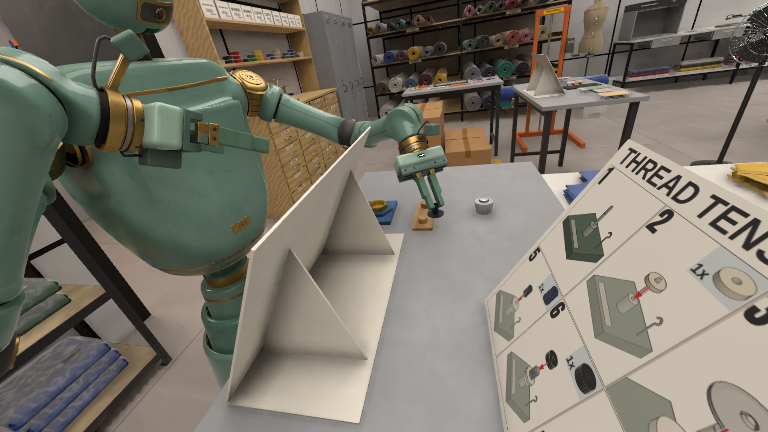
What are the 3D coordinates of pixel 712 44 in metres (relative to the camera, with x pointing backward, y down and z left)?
(-5.066, -2.996, -5.738)

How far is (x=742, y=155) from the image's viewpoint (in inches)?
102.17

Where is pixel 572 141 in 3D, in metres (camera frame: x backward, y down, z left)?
(-3.490, -0.896, -2.268)

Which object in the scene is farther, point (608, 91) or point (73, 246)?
point (608, 91)

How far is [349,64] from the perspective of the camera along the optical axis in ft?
14.260

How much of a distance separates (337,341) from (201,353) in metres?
1.548

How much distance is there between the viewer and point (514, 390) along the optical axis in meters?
0.335

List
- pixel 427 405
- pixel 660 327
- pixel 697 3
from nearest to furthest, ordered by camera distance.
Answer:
pixel 660 327 < pixel 427 405 < pixel 697 3

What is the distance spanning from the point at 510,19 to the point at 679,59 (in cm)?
310.4

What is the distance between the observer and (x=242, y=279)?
0.856 metres

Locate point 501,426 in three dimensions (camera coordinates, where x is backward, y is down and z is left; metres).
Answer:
(-0.333, 0.241, -0.135)

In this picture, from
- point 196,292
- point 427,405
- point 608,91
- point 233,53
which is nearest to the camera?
point 427,405

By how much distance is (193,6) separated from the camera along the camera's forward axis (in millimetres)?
2012

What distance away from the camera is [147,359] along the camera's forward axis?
4.709 feet

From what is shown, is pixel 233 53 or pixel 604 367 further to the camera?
pixel 233 53

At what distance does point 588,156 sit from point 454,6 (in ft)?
13.822

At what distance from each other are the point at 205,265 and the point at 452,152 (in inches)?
83.51

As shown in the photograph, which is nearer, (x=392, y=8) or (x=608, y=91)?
(x=608, y=91)

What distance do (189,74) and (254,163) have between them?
24.3 centimetres

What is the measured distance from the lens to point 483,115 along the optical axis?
537.3 centimetres

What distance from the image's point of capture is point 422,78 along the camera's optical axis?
480.1 cm

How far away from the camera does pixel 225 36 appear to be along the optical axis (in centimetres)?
256.7

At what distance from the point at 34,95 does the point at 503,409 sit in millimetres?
554
